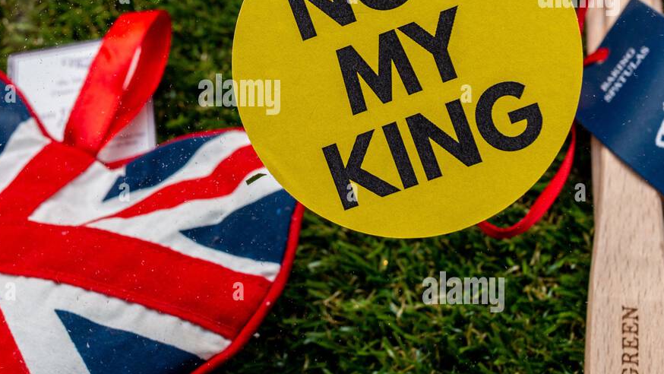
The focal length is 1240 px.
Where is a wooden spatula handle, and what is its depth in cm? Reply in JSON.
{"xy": [654, 279], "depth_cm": 31.2}
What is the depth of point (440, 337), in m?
0.330
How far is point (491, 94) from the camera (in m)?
0.290
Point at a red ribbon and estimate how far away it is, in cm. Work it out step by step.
Pixel: (120, 79)
Edge pixels: (80, 147), (160, 10)
Apparent size = √((160 - 80)² + (147 - 10)²) = 159 px
Real size ≈ 4.3 cm
Distance from the camera = focal length · real size / apparent size = 1240 · 4.3 / 159 = 33.5 cm
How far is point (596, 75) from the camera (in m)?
0.321
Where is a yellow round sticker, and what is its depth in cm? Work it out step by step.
Pixel: (407, 64)
Edge pixels: (232, 52), (579, 73)
Apparent size = √((579 - 232)² + (73 - 52)²) = 348 px
Real size ≈ 8.2 cm
Distance from the camera = focal length · real size / apparent size = 1240 · 8.2 / 348 = 29.2 cm
